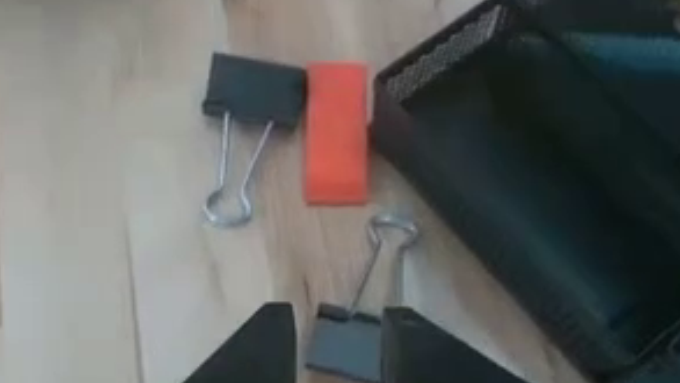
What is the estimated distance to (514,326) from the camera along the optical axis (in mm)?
232

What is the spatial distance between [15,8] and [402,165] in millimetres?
158

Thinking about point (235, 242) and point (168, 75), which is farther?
point (168, 75)

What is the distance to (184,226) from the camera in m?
0.243

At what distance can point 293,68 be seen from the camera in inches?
10.00

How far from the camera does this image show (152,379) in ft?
0.735

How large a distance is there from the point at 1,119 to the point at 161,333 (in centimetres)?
9.9

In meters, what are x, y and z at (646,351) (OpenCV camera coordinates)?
(0.082, 0.043, 0.210)

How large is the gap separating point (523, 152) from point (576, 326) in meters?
0.062

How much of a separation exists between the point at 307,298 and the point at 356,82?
7.5 centimetres

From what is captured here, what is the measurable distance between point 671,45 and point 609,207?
0.061 metres

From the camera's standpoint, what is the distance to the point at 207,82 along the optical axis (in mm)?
252

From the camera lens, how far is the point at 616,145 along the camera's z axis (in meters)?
0.236

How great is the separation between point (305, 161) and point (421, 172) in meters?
0.038

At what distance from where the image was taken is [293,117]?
9.86 inches

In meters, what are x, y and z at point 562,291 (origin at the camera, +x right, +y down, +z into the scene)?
(0.062, 0.028, 0.218)

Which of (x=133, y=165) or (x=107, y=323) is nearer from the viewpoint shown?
(x=107, y=323)

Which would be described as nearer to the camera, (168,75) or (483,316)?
(483,316)

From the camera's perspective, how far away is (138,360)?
0.741 ft

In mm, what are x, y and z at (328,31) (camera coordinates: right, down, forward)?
(-5, -57, 271)

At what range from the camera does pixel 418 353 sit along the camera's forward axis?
8.9 centimetres
